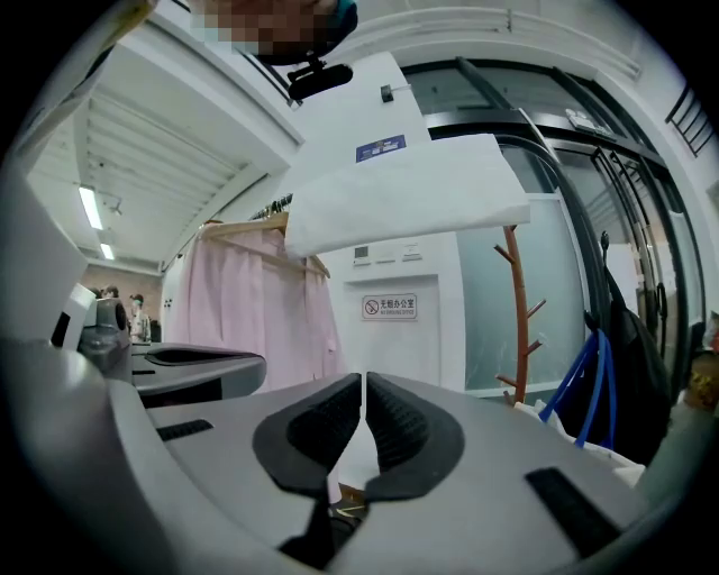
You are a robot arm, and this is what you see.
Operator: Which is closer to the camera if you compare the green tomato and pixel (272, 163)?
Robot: No green tomato in this image.
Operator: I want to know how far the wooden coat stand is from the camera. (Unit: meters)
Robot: 0.417 meters.
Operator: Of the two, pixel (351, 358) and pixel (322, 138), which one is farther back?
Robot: Pixel (322, 138).
